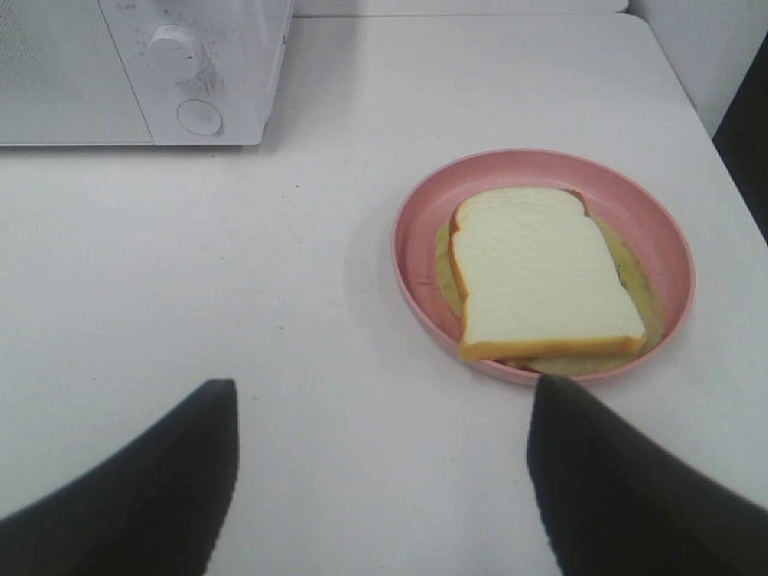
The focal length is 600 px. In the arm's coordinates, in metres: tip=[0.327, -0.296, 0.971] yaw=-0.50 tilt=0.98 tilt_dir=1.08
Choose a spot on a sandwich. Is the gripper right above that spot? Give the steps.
Sandwich: pixel (543, 274)
Going straight down, the gripper lands: below the picture
Gap right in the picture ≈ 0.102 m
Gap up in the picture ≈ 0.170 m
Picture right, in the arm's axes = (cos(yaw), sin(yaw)) = (cos(-0.50), sin(-0.50)) = (0.878, -0.479)
Picture up, in the arm's axes = (-sin(yaw), cos(yaw)) = (0.479, 0.878)
Move = gap right * picture right + gap up * picture up = 0.102 * (0.878, -0.479) + 0.170 * (0.479, 0.878) = (0.171, 0.100) m
Goal = tip + move = (0.327, -0.296) + (0.171, 0.100) = (0.498, -0.196) m
Distance to move = sqrt(0.171^2 + 0.100^2) = 0.198 m
Lined up (within 0.02 m)? 0.198 >= 0.02, so no
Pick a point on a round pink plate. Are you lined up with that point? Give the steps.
Round pink plate: pixel (414, 240)
Going straight down, the gripper lands: below the picture
Gap right in the picture ≈ 0.026 m
Gap up in the picture ≈ 0.232 m
Picture right, in the arm's axes = (cos(yaw), sin(yaw)) = (cos(-0.50), sin(-0.50)) = (0.878, -0.479)
Picture up, in the arm's axes = (-sin(yaw), cos(yaw)) = (0.479, 0.878)
Move = gap right * picture right + gap up * picture up = 0.026 * (0.878, -0.479) + 0.232 * (0.479, 0.878) = (0.134, 0.191) m
Goal = tip + move = (0.327, -0.296) + (0.134, 0.191) = (0.461, -0.105) m
Distance to move = sqrt(0.134^2 + 0.191^2) = 0.233 m
Lined up (within 0.02 m)? 0.233 >= 0.02, so no
